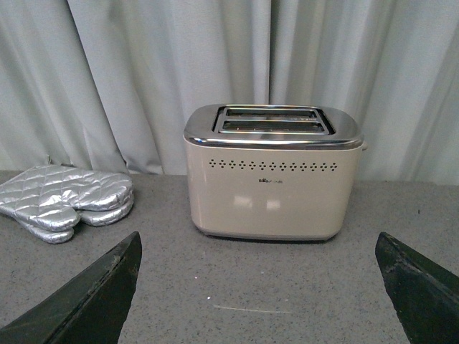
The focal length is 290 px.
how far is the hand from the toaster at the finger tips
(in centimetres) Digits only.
28.9
